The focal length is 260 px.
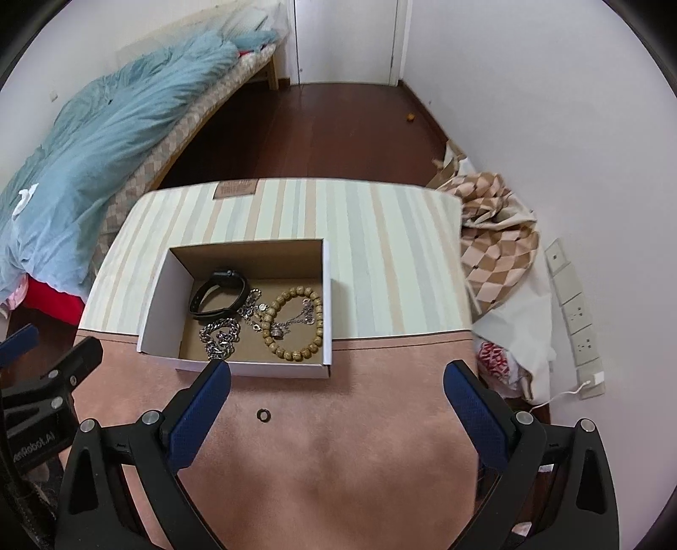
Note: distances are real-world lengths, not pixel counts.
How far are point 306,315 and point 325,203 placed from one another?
0.569ft

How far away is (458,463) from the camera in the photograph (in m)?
0.204

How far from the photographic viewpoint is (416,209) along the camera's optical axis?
1.190 feet

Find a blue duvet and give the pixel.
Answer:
(93,139)

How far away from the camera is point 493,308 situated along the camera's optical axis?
0.604 meters

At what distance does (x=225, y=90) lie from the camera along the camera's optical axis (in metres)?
0.785

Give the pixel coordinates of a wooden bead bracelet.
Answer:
(292, 321)

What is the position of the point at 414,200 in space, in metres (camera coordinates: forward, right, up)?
(0.372, 0.118, 0.133)

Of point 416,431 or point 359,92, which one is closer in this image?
point 416,431

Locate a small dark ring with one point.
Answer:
(264, 414)

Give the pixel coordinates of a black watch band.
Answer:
(218, 292)

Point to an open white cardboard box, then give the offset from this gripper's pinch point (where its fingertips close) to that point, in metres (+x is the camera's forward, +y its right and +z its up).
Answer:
[156, 292], offset (0.089, -0.182, 0.032)

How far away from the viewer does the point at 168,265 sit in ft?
0.782

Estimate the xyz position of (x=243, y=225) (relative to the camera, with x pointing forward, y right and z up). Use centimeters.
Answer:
(34.4, -13.2, 8.7)

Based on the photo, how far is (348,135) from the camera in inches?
49.29

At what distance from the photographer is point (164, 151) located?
0.512 metres

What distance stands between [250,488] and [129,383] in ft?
0.638

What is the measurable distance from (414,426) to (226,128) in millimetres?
1781

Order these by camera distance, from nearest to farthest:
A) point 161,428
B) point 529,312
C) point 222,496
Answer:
point 161,428 → point 222,496 → point 529,312

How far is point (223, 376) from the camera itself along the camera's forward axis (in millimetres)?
96

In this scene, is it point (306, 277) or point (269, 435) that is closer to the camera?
point (269, 435)

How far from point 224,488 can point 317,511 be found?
0.096 metres

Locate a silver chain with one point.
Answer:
(220, 334)
